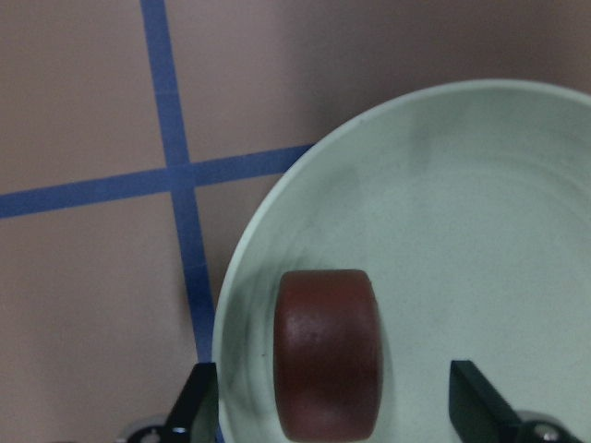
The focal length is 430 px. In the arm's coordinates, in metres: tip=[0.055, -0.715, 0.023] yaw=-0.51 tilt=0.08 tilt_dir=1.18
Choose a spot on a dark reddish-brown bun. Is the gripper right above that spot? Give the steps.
Dark reddish-brown bun: pixel (329, 356)
Where the gripper would land: (331, 376)
Offset right in the image ≈ -0.002 m
Offset up in the image ≈ 0.015 m
Image right, in the arm's axes = (cos(yaw), sin(yaw)) = (cos(-0.51), sin(-0.51)) = (0.873, -0.488)
Image up, in the arm's axes = (-sin(yaw), cos(yaw)) = (0.488, 0.873)
Move = offset right × image right + offset up × image up = -0.002 × (0.873, -0.488) + 0.015 × (0.488, 0.873) = (0.006, 0.014) m
Goal = tip + move = (0.055, -0.715) + (0.006, 0.014) = (0.061, -0.701) m
Length of the move = √(0.006² + 0.014²) = 0.015 m
Lined up (within 0.02 m)? 0.015 < 0.02, so yes
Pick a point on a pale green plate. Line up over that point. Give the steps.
Pale green plate: pixel (461, 203)
Where the gripper would land: (331, 376)
Offset right in the image ≈ 0.053 m
Offset up in the image ≈ 0.064 m
Image right, in the arm's axes = (cos(yaw), sin(yaw)) = (cos(-0.51), sin(-0.51)) = (0.873, -0.488)
Image up, in the arm's axes = (-sin(yaw), cos(yaw)) = (0.488, 0.873)
Move = offset right × image right + offset up × image up = 0.053 × (0.873, -0.488) + 0.064 × (0.488, 0.873) = (0.078, 0.030) m
Goal = tip + move = (0.055, -0.715) + (0.078, 0.030) = (0.133, -0.685) m
Length of the move = √(0.078² + 0.030²) = 0.084 m
Lined up before the move (within 0.02 m)? 0.084 ≥ 0.02, so no
